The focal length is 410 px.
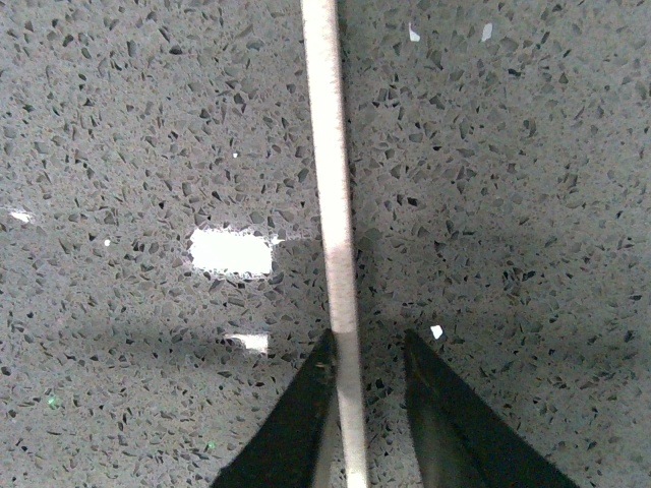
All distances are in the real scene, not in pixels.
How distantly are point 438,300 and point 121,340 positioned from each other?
0.083 metres

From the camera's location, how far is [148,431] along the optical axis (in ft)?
0.372

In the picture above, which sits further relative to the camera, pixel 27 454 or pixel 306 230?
pixel 27 454

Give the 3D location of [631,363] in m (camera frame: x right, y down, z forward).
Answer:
(0.076, 0.029, 0.100)

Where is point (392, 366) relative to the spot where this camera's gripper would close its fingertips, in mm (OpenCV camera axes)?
(9, 8, 3)

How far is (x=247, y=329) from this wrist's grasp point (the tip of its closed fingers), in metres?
0.028

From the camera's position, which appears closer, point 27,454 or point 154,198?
point 154,198

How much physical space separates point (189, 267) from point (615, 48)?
0.351 feet

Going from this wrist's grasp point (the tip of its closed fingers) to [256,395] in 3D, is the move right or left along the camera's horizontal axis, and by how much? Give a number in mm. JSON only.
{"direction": "left", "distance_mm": 26}

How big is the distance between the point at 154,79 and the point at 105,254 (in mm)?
45

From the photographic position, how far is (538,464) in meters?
0.060

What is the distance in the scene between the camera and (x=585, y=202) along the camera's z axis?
0.091 meters

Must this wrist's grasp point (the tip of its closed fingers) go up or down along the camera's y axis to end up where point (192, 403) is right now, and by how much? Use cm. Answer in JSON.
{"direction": "down", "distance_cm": 2.0}

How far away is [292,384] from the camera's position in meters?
0.077

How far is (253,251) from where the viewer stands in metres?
0.099

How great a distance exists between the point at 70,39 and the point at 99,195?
0.036 m

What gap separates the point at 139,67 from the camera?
0.299 feet

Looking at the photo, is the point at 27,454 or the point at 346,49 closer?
the point at 346,49

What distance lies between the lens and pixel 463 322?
0.328 ft

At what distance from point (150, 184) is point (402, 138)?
60 millimetres

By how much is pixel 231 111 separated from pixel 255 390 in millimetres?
71

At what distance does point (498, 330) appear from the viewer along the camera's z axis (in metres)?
0.100

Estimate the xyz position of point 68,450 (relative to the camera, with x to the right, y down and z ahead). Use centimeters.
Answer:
(-7.5, 5.9, 11.7)

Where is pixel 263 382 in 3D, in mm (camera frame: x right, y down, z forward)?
(-16, 36, 107)

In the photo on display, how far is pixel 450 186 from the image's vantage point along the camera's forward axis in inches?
3.64
